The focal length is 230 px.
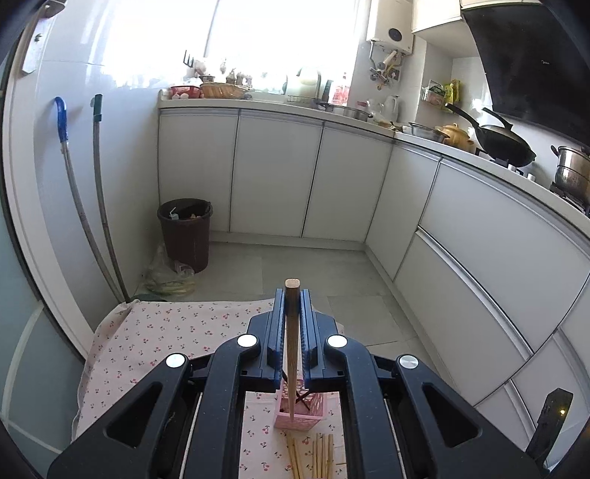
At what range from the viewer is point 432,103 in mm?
1121

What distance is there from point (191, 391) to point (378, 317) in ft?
3.458

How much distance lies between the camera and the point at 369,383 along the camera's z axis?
0.186ft

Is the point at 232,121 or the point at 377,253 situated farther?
the point at 377,253

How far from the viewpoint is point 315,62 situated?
1.293m

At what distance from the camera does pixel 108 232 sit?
1.636 feet

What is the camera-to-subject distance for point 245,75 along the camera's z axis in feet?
4.186

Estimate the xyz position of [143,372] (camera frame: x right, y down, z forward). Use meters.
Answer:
(-0.316, 0.278, 0.342)

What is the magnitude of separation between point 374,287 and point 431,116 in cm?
122.2

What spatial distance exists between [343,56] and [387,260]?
1.465 meters

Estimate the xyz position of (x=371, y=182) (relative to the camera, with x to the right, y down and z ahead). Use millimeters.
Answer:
(419, -314, 1193)

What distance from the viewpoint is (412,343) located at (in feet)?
2.774

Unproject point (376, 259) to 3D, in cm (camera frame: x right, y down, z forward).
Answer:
(47.7, 11.5, 128.2)

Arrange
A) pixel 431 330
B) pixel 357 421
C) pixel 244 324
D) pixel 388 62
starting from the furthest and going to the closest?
pixel 388 62, pixel 431 330, pixel 244 324, pixel 357 421

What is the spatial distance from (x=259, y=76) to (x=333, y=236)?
121.5 centimetres

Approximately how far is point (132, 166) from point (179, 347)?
2.402 feet

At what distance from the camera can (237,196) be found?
1.133 meters

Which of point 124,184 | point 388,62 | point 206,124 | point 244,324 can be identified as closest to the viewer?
point 244,324

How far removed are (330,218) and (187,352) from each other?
3.391ft

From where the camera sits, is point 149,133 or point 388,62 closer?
point 149,133

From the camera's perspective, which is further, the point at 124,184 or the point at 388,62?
the point at 388,62

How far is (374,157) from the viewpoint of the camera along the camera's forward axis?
1.120 meters

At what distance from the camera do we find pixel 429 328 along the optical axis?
775 mm
